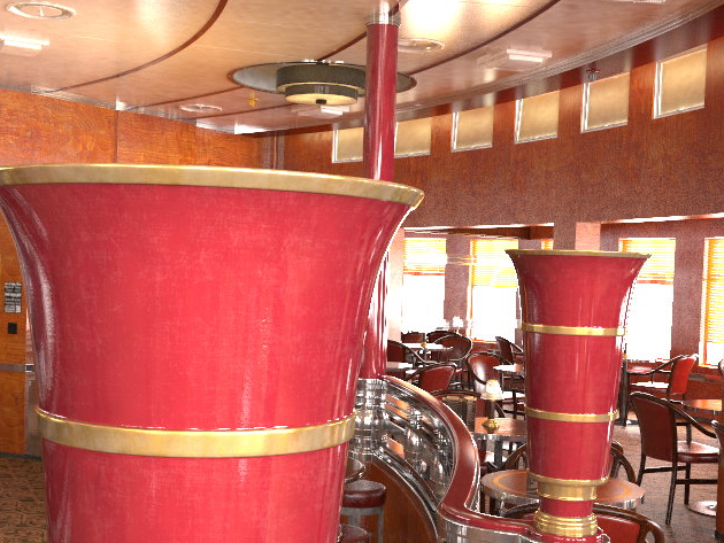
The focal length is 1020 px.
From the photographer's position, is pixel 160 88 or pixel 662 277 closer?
pixel 160 88

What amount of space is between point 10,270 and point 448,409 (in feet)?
20.2

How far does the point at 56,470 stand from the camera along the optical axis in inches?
32.3

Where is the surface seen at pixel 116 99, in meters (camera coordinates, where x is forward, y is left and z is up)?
(10.34, 2.49, 1.74)

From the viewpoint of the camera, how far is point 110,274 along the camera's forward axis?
2.49 ft

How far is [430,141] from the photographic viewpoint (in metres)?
11.2

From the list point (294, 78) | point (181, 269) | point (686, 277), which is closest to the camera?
point (181, 269)

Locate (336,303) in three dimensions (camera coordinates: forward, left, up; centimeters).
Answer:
(82, 2, -3)

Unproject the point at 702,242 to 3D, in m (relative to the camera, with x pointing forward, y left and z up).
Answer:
(11.47, -3.79, 0.31)

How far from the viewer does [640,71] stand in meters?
8.44

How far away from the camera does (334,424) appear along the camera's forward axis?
841 mm

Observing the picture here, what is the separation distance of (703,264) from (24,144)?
7334 millimetres

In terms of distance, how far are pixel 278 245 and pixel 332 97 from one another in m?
8.19

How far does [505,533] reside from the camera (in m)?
2.78

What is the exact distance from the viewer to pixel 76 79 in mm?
9297

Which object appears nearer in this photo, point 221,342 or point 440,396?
point 221,342

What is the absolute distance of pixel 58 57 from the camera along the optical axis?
27.3ft

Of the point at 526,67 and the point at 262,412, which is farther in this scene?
the point at 526,67

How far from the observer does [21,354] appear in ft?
32.2

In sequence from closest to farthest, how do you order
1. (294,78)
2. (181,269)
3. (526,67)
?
1. (181,269)
2. (526,67)
3. (294,78)

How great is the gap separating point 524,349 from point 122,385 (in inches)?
82.1

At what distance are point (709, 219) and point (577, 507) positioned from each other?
369 inches

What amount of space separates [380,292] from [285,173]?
592cm
